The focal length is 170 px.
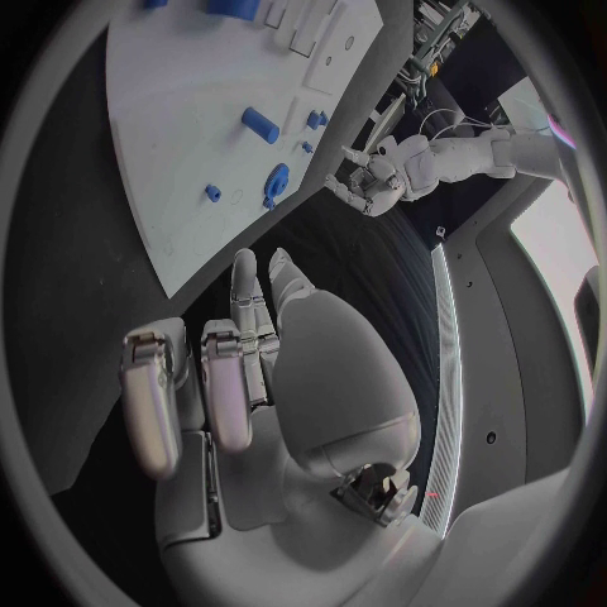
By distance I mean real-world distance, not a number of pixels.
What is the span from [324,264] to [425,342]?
45.34 inches

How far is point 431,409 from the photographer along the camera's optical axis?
1025mm

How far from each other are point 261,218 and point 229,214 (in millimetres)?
138

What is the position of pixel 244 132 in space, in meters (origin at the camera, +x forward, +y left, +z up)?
(0.142, 0.058, 0.148)

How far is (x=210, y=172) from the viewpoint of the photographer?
0.14m

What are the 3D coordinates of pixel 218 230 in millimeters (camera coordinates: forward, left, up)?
(235, 124, 89)

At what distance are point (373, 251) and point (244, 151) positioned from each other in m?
1.32

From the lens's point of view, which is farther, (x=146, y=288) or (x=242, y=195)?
(x=242, y=195)

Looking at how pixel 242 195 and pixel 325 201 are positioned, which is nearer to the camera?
pixel 242 195

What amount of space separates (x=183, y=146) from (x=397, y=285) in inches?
60.56

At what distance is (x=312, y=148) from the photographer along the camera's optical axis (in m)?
0.33

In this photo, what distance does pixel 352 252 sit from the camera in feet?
3.67

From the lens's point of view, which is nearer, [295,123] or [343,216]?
[295,123]

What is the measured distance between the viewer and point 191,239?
189 mm

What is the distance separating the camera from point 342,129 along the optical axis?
39.4 cm

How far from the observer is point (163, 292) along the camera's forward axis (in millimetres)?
201

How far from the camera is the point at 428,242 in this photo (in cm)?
240.5
